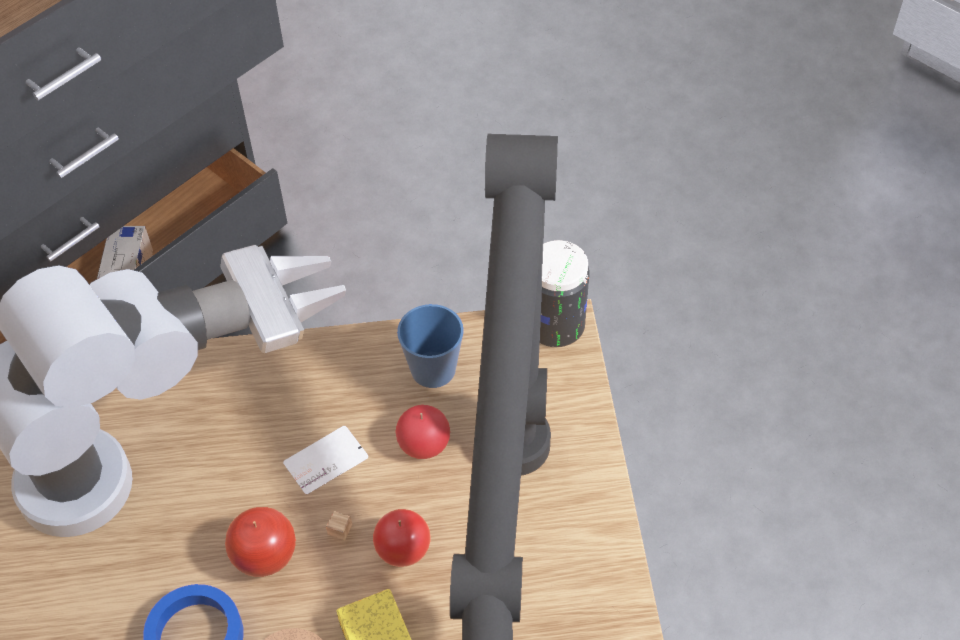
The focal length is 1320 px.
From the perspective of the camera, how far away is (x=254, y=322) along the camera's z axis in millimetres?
1496

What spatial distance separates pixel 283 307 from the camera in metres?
1.513

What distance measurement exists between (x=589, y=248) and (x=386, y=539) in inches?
47.27

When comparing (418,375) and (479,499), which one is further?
(418,375)

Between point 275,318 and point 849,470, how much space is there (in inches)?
45.26

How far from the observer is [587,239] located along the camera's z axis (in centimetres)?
253.3

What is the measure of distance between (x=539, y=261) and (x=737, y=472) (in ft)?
3.329

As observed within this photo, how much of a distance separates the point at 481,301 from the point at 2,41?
1.046 meters

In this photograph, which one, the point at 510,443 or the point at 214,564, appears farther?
the point at 214,564

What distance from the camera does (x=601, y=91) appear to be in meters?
2.772

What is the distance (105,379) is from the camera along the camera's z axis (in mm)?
1343

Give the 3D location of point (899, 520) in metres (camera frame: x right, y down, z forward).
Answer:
(0.690, 0.330, 2.169)

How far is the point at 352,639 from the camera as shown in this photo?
4.503 ft

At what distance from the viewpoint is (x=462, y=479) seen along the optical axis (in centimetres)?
152.4

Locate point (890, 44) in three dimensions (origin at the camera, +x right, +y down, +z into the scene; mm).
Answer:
(885, -594, 2844)

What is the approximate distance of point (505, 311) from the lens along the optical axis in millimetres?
1267

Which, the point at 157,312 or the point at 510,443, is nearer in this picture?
the point at 510,443
